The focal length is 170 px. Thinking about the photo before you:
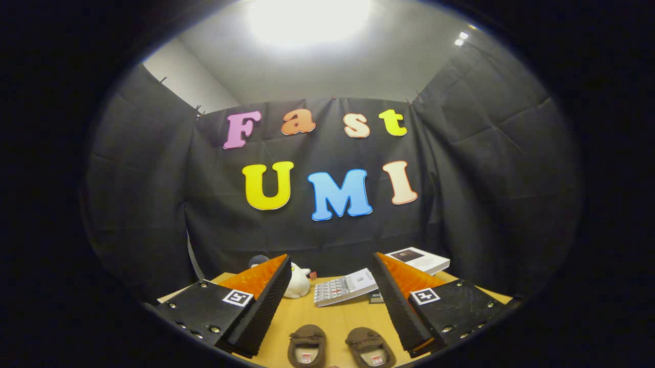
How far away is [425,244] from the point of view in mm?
884

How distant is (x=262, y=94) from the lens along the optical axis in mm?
2021

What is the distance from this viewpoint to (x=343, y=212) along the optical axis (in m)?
0.94

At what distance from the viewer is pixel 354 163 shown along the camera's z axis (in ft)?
3.31

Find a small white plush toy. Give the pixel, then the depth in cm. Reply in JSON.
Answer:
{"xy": [298, 282], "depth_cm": 54.8}

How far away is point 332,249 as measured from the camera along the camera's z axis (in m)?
0.90

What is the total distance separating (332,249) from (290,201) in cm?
39.2

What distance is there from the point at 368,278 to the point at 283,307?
34.4 centimetres

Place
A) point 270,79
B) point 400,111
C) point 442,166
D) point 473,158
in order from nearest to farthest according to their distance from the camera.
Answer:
point 473,158, point 442,166, point 400,111, point 270,79

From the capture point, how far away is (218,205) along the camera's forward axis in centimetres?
86.6

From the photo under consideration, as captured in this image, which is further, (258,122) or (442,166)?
(258,122)

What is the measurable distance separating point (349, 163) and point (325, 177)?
0.18 m

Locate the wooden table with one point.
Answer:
(332, 317)

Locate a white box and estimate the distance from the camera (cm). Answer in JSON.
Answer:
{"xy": [418, 259], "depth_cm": 51.8}

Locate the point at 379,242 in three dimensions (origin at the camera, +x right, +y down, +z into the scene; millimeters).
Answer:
(282, 346, 912)

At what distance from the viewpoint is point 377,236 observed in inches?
36.19

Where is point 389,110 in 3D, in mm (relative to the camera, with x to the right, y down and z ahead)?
(452, -726, 1128)

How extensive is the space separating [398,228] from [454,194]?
15.76 inches

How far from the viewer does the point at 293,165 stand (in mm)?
982

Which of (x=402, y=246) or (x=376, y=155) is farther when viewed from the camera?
(x=376, y=155)
